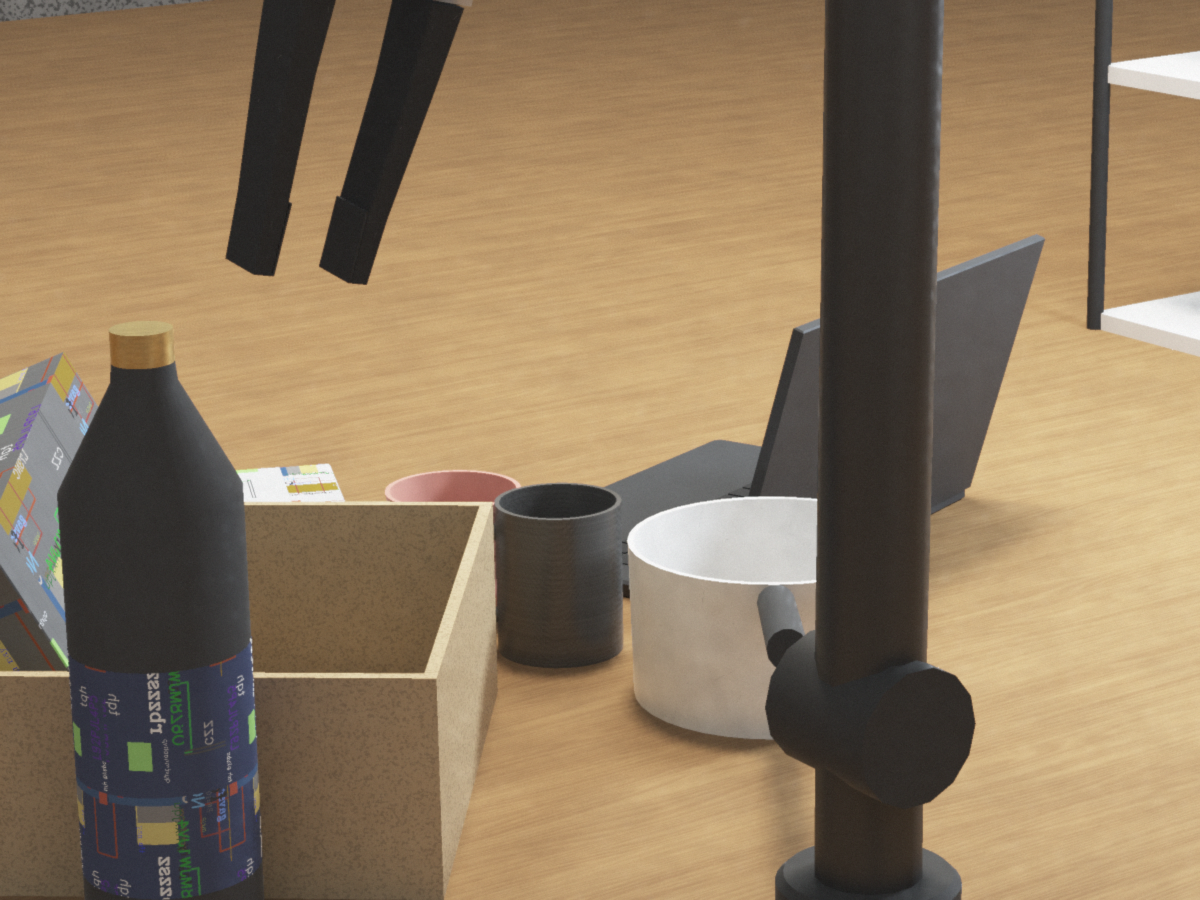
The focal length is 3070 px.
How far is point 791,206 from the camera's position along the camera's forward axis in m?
3.235

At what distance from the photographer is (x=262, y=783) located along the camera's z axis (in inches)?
61.10

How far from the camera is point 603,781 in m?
1.713

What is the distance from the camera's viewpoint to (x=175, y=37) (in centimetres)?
448.9

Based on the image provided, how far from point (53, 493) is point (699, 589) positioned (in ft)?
1.213

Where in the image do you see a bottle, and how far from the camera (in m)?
[159, 642], 1.438 m

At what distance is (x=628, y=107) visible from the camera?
3.843 metres

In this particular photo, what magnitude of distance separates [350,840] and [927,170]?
0.457 meters

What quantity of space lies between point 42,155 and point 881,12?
7.759ft

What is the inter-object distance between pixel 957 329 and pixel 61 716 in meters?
0.768

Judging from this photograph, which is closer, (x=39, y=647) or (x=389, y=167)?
(x=389, y=167)

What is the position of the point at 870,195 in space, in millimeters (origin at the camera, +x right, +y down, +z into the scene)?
(122, -115, 1386)

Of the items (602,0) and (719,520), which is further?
(602,0)

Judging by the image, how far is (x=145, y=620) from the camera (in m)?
1.435

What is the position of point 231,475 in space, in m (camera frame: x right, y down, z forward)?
(-0.175, 0.012, 1.456)

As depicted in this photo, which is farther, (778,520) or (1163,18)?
(1163,18)

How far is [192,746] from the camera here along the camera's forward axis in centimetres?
145.7

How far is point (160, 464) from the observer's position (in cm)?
142.7
